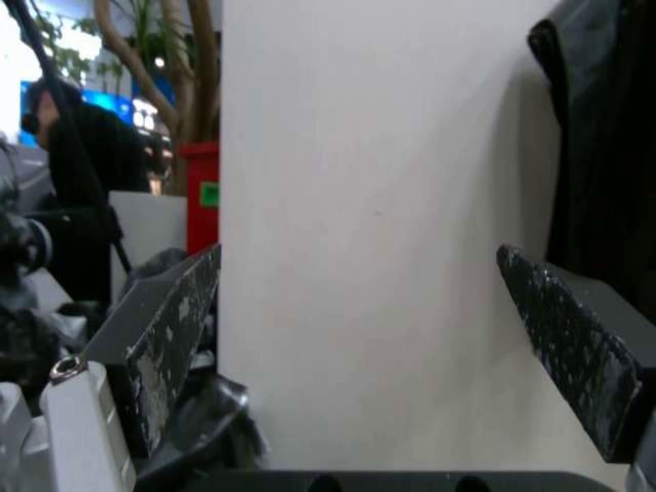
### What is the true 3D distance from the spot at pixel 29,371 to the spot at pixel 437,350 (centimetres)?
About 54.2 cm

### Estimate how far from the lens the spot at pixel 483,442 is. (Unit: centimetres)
About 50.4 cm

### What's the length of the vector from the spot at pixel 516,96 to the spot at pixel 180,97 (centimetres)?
About 92.4 cm

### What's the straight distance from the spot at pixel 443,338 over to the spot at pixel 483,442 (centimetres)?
About 13.2 cm

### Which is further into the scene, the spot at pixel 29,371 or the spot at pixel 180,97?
The spot at pixel 180,97

